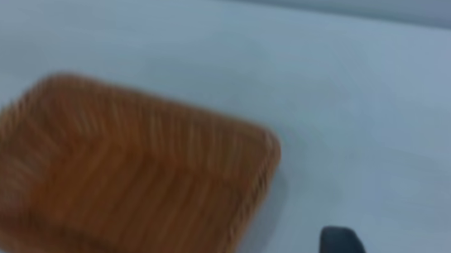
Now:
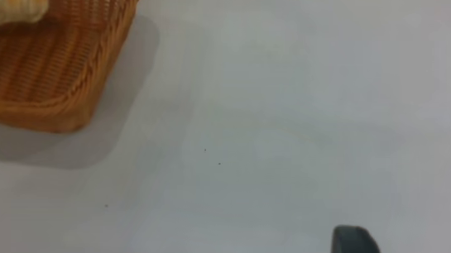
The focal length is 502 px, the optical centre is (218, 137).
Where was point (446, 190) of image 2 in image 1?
out of view
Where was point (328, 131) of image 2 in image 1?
out of view
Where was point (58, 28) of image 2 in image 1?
[193, 181]
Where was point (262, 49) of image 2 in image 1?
[400, 221]
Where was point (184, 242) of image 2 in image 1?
out of view
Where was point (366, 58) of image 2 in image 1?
out of view
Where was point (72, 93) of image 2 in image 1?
out of view
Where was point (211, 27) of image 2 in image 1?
[344, 188]
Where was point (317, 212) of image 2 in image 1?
out of view
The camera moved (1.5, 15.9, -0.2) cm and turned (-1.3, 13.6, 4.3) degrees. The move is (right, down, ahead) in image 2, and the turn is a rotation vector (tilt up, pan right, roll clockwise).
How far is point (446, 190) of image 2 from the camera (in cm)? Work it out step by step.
Same point in image 1: out of view, so can't triangulate
Estimated depth: about 45.7 cm
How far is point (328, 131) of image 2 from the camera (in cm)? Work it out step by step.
Same point in image 1: out of view, so can't triangulate
Estimated depth: about 48.9 cm
